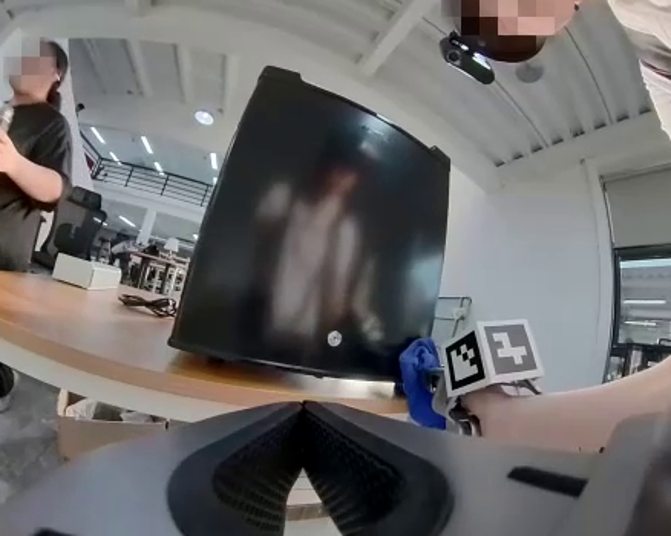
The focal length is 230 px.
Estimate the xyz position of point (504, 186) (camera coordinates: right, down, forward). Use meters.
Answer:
(1.984, -0.974, 2.408)

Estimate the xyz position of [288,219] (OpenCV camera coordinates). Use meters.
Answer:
(-0.061, -0.065, 0.303)

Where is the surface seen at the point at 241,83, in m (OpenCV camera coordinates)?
(-1.910, -4.148, 4.152)

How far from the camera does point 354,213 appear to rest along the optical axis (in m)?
0.346

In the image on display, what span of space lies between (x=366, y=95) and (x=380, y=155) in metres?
1.865

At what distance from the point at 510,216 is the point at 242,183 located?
290.1cm

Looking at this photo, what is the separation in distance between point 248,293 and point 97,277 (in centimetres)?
67.3

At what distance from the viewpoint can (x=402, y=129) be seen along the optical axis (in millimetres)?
409

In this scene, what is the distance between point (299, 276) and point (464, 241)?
298.0cm

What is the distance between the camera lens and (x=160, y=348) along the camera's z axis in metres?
0.267

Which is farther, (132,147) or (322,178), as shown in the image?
(132,147)

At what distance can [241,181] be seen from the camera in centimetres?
28.2

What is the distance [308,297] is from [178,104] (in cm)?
702.0

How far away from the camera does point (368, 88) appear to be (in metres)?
1.718

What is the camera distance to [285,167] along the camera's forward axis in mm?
309

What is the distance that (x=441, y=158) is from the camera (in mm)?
458

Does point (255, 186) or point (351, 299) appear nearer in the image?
point (255, 186)

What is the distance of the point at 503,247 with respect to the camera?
2289 mm

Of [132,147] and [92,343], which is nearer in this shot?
[92,343]

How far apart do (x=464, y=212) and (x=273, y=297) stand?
3.209 meters

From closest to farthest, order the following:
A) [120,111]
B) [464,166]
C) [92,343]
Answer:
[92,343] → [464,166] → [120,111]

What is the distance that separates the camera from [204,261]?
9.95 inches

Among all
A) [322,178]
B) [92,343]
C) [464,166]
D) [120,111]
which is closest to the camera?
[92,343]
